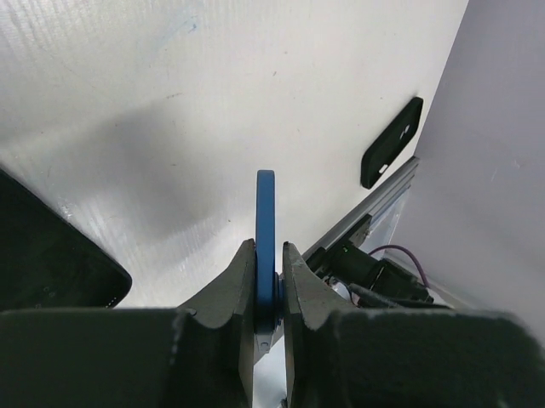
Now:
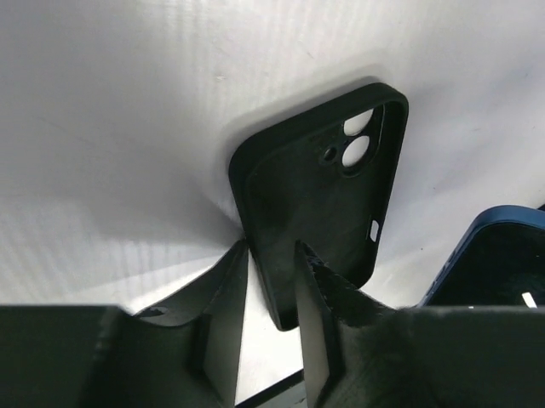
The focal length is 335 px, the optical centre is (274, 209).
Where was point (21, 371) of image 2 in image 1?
on the gripper
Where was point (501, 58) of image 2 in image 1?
[103, 15]
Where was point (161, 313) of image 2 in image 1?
on the gripper
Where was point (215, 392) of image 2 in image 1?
on the gripper
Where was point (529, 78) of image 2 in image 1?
[190, 26]
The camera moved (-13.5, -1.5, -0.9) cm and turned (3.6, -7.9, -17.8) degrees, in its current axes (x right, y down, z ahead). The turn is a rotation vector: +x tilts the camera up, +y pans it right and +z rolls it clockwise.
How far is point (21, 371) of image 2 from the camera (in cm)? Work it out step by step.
Same point in image 1: it moves with the camera, so can't triangulate
Estimated depth ≈ 3.0 cm
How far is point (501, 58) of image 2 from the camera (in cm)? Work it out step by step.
Same point in image 1: (103, 15)
Lens distortion: small
Corrected for the turn = (103, 15) rotated by (-3.6, 7.9, 17.8) degrees = (219, 18)
Shift in x = 219 − 501 = -282 px
Pixels from centre = 219 − 274 = -55 px
Depth = (focal length × move right − pixels from centre × move ahead) / shift = (335 × (-13.5) − (-55) × (-0.9)) / (-282) = (-4522.5 − 49.5) / (-282) = -4572 / (-282) = 16.2 cm
